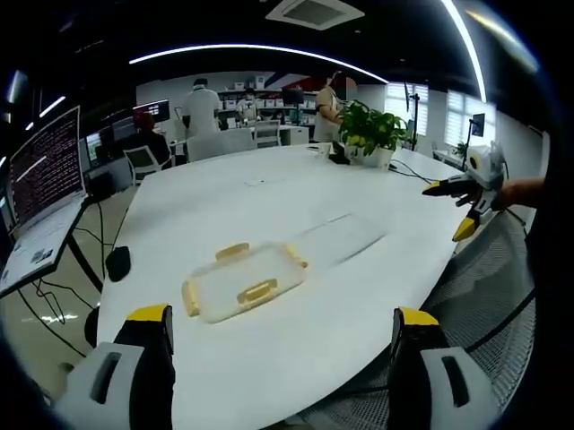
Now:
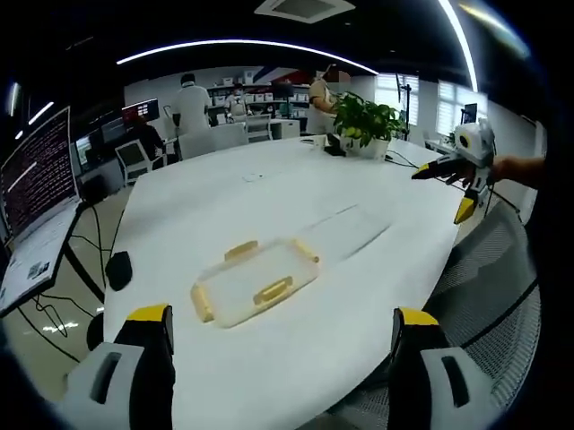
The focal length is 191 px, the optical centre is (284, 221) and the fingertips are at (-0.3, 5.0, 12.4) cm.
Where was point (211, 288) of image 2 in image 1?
[200, 285]
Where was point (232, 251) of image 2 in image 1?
[223, 251]
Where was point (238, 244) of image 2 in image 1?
[229, 245]
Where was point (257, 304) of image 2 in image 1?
[241, 302]
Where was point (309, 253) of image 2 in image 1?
[298, 258]
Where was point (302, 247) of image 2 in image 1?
[292, 252]
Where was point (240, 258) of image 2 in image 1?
[230, 259]
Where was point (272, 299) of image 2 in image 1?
[256, 299]
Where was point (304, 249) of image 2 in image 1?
[293, 254]
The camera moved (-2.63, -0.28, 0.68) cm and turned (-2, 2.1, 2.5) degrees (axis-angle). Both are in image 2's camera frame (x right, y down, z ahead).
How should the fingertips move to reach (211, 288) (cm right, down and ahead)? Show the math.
Match in image 1: (200, 285)
Lens distortion: too large to triangulate
Estimated depth ~ 26.3 cm
Right of the camera ~ -11.1 cm
Down from the camera ~ 10.2 cm
Offset = (right, down, depth) - fingertips = (-11.1, 10.2, 26.3) - (-0.3, 5.0, 12.4) = (-10.8, 5.2, 13.9) cm
If I closed now, would that point be between the fingertips? no
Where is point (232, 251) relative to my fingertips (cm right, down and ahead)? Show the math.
Match in image 1: (223, 251)
Lens distortion: too large to triangulate
Estimated depth ~ 28.7 cm
Right of the camera ~ -8.1 cm
Down from the camera ~ 4.6 cm
Offset = (right, down, depth) - fingertips = (-8.1, 4.6, 28.7) - (-0.3, 5.0, 12.4) = (-7.8, -0.4, 16.3) cm
If I closed now, would that point be between the fingertips? no
